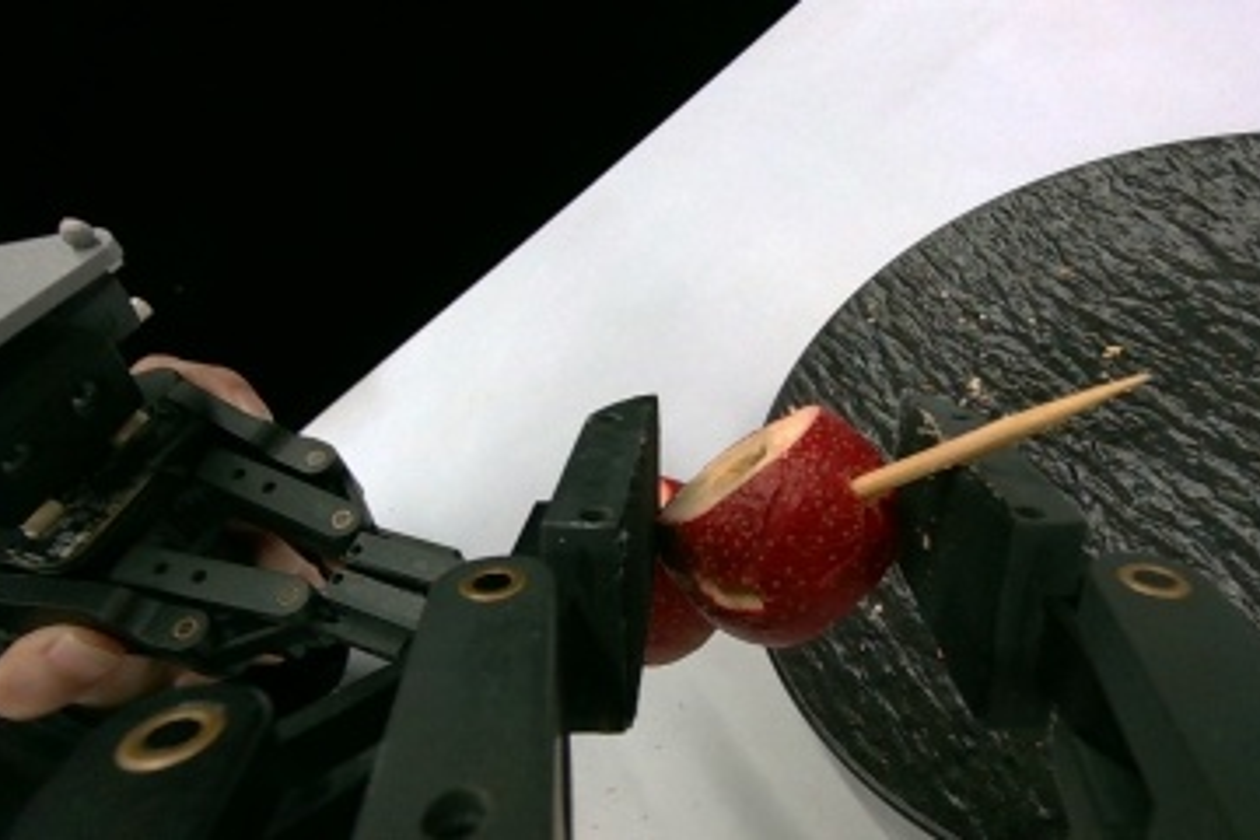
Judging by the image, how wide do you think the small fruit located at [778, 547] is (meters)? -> 0.027
